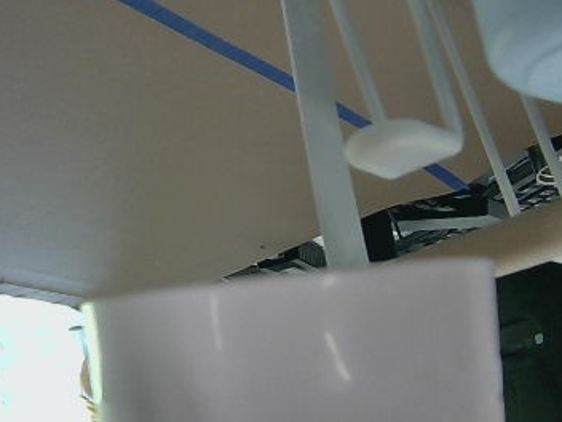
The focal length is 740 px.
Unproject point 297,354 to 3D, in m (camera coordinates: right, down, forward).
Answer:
(0.002, 0.018, 0.094)

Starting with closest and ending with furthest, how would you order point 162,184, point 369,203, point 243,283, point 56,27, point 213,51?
1. point 243,283
2. point 56,27
3. point 213,51
4. point 162,184
5. point 369,203

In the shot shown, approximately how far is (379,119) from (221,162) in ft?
1.04

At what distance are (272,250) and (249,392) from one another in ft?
1.82

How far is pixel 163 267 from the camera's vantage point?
0.66 meters

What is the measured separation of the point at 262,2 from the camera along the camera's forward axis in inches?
13.70

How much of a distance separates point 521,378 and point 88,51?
1.500 ft

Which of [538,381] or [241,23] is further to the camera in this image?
[538,381]

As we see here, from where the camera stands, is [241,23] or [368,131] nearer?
[368,131]

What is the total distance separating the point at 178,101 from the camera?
1.368 feet

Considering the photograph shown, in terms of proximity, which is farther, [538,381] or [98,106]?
[538,381]

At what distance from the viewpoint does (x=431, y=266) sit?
0.326 ft

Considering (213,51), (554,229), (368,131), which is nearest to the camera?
(368,131)

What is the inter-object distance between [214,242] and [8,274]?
182 mm

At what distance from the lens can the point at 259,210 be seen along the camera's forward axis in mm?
570

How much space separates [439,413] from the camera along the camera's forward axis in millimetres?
101

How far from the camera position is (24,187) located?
49.1 centimetres

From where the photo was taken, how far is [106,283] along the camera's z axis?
68.6 centimetres

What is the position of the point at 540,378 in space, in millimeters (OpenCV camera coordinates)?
(212, 136, 619)

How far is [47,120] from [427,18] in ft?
0.96

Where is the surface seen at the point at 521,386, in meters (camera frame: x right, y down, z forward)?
(0.201, 0.146, 0.633)

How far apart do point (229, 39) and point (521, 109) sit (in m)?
0.21

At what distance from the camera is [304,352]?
0.09 m
